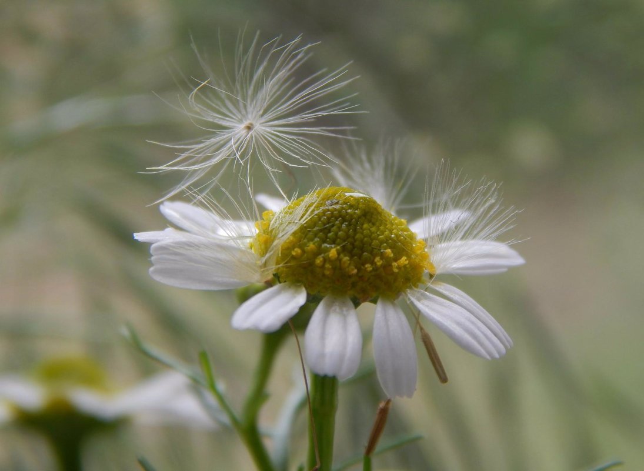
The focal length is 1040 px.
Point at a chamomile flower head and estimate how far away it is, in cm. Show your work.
Pixel: (350, 270)
Edges: (154, 257), (517, 264)
Apparent size = √((517 − 154)² + (264 − 257)²) = 363 px
Physical size ≈ 1.8 cm
Depth = focal length × physical size / apparent size = 1040 × 1.8 / 363 = 5.2 cm
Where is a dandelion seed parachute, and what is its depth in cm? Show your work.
Pixel: (260, 116)
Edges: (154, 170), (345, 67)
Apparent size = √((345 − 154)² + (170 − 67)²) = 217 px
Physical size ≈ 1.2 cm
Depth = focal length × physical size / apparent size = 1040 × 1.2 / 217 = 5.8 cm
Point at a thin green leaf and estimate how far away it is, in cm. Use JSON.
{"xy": [162, 356], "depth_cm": 5.7}
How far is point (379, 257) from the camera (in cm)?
5.0
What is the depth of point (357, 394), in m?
0.084
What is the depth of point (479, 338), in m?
0.047
